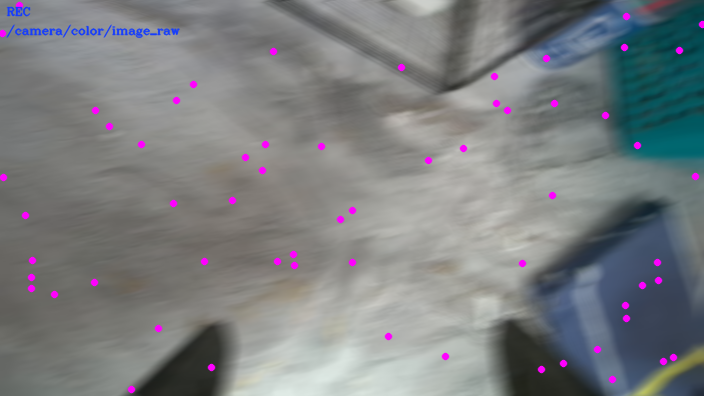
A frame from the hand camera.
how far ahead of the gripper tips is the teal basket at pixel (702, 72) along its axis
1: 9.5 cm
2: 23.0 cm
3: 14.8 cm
3
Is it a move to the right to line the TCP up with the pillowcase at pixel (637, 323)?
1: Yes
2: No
1
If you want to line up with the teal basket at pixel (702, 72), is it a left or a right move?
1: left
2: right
2
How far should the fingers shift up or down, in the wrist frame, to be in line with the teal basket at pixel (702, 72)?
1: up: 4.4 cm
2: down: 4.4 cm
1
